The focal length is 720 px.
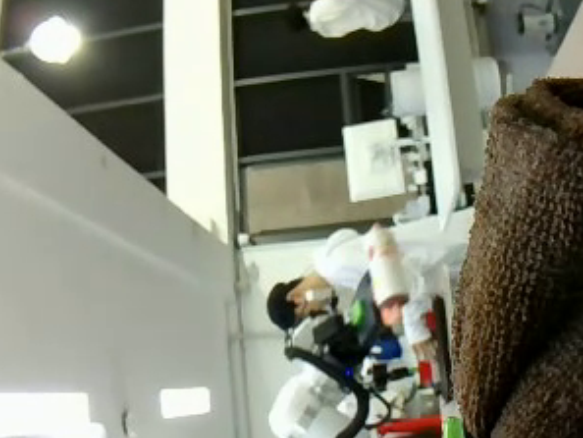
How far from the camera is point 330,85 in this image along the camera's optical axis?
6.205 metres

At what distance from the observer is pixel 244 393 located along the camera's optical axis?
5.570 metres

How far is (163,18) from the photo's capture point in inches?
245.56

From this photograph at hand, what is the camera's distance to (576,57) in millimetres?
640

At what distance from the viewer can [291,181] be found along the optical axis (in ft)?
20.201

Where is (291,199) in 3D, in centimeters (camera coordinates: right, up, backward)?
(-0.4, 17.0, -613.6)

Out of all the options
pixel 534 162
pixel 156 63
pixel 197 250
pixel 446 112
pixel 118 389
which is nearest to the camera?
pixel 534 162

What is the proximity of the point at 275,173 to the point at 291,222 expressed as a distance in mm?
451

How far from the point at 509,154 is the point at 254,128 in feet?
20.305

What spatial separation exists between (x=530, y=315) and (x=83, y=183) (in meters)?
3.631

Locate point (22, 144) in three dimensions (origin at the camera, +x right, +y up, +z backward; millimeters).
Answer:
(-1177, 330, -2982)

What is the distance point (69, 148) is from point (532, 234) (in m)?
3.550

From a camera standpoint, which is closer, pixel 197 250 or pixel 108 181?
pixel 108 181

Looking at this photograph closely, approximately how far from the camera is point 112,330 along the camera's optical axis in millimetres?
3612

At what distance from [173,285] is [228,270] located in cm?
134.4

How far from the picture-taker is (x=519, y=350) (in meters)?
0.110

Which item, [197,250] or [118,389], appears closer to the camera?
[118,389]

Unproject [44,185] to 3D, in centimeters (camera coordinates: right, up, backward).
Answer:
(-113.1, 15.8, -314.7)

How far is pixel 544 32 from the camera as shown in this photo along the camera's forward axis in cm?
227.5

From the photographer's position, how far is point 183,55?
242.19 inches

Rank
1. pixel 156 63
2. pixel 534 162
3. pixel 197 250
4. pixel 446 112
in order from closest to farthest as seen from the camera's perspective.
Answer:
pixel 534 162 → pixel 446 112 → pixel 197 250 → pixel 156 63

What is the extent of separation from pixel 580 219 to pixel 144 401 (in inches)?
156.12

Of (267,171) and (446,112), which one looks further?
(267,171)
